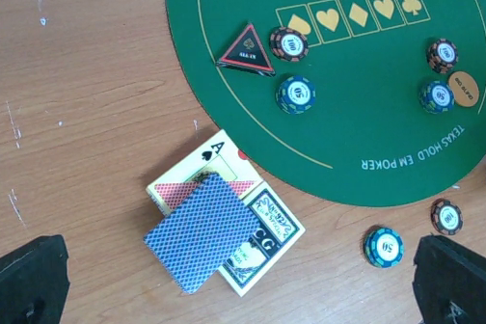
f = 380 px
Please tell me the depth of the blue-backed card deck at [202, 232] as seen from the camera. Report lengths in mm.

~329 millimetres

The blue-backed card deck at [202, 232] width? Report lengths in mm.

~85 millimetres

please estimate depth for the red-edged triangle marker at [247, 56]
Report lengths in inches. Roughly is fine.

~16 inches

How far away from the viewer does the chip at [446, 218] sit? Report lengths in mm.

~437 millimetres

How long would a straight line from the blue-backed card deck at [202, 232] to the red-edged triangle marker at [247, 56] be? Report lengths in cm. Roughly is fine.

~19 centimetres

